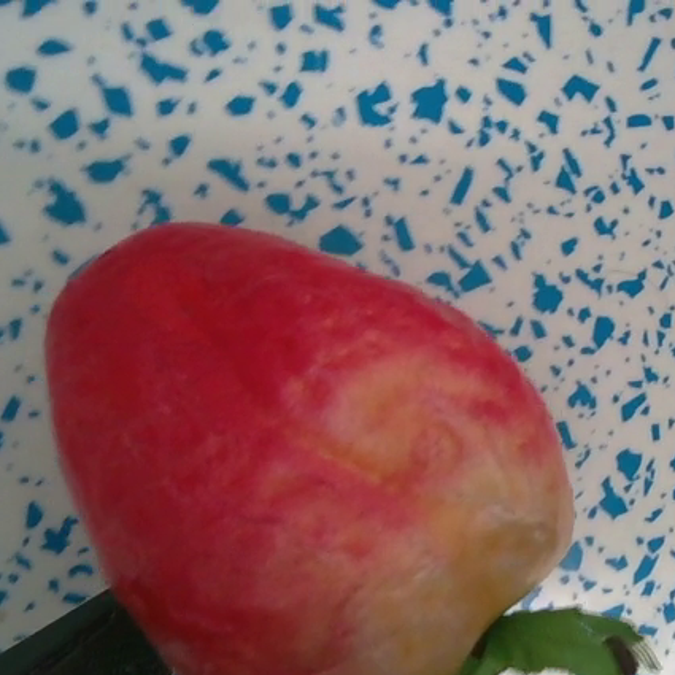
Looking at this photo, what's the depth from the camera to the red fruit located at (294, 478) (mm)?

68 millimeters

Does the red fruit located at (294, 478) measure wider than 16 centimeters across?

nope

